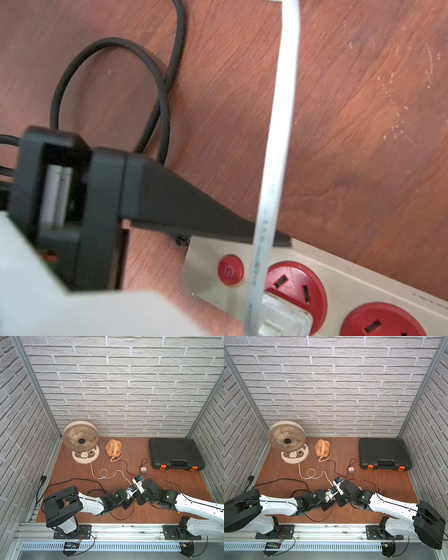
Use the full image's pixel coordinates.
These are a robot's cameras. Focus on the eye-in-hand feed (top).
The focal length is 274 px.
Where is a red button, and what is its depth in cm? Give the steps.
Pixel: (231, 271)
Edges: (225, 255), (235, 285)
Span in the image = √((235 − 225)² + (285 − 255)²) = 32 px
True span ≈ 1.6 cm
Depth = focal length × true span / span in the image = 274 × 1.6 / 32 = 13.7 cm
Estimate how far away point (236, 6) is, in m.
0.212
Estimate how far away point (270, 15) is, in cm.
20.0
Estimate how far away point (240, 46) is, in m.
0.205
